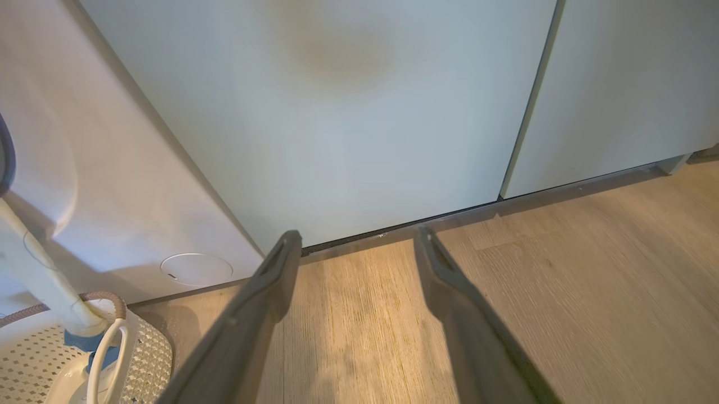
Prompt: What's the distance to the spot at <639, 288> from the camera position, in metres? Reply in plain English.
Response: That's 0.418 m.

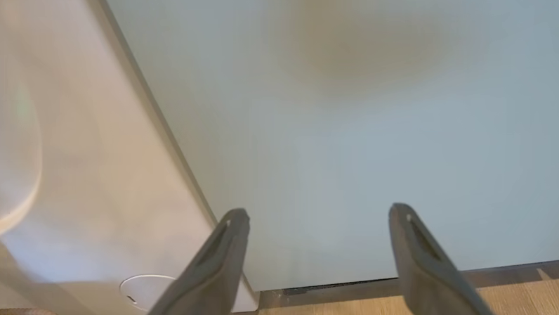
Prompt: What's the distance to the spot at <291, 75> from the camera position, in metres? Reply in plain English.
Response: That's 0.247 m.

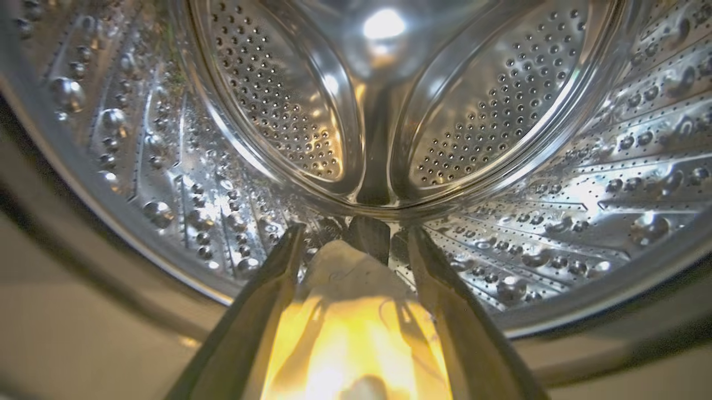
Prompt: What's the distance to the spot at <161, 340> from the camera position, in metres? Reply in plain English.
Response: That's 0.131 m.

